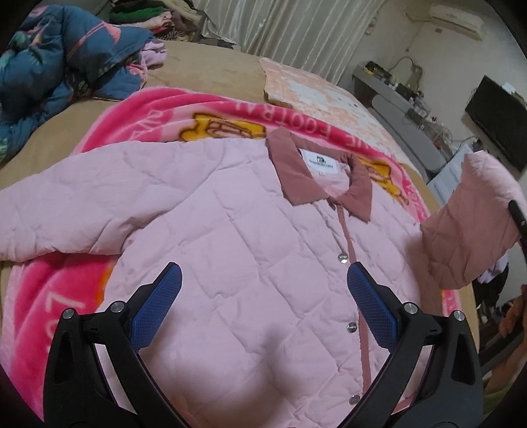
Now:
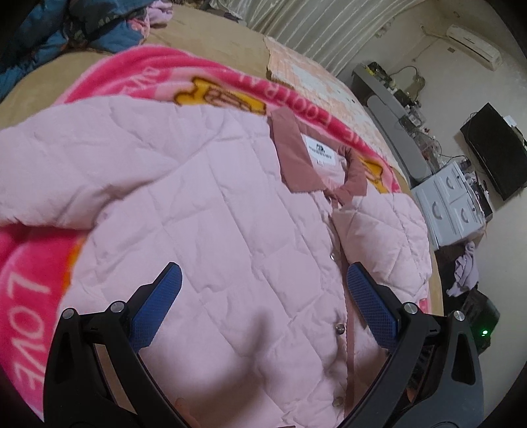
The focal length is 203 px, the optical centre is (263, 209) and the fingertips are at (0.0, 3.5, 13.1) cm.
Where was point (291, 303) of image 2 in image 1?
[299, 305]
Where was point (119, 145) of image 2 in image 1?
[135, 184]
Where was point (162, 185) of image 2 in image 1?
[175, 212]
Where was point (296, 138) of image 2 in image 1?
[294, 154]
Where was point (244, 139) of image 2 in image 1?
[245, 164]
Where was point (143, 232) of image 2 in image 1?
[162, 252]
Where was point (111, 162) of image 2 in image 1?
[130, 198]
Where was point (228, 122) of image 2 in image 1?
[228, 151]
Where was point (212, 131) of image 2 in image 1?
[214, 162]
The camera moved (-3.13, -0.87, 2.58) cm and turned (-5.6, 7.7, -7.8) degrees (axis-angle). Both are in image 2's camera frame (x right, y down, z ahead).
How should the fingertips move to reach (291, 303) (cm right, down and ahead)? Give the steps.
In image 1: (299, 305)
Lens distortion: small
Corrected for the turn = (299, 305) rotated by (5.6, -7.7, 7.8) degrees = (259, 283)
Disparity in x = 259 - 291 = -32 px
Pixels from centre = 259 - 263 = -4 px
Depth = (focal length * move right - pixels from centre * move ahead) / disparity = (203 * (-3.13) - (-4) * 2.58) / (-32) = (-635.39 - (-10.32)) / (-32) = -625.07 / (-32) = 19.5 cm
Right of the camera ~ 3.0 cm
Down from the camera ~ 9.9 cm
From the fingertips = (right, down, depth) - fingertips = (3.0, 9.9, 19.5) - (0.0, 3.5, 13.1) = (3.0, 6.4, 6.4) cm
Between the fingers? no
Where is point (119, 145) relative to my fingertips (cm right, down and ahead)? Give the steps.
In image 1: (135, 184)
Lens distortion: too large to triangulate
Estimated depth ~ 15.7 cm
Right of the camera ~ -14.2 cm
Down from the camera ~ -6.3 cm
From the fingertips = (right, down, depth) - fingertips = (-14.2, -6.3, 15.7) - (0.0, 3.5, 13.1) = (-14.2, -9.8, 2.6) cm
Between the fingers? no
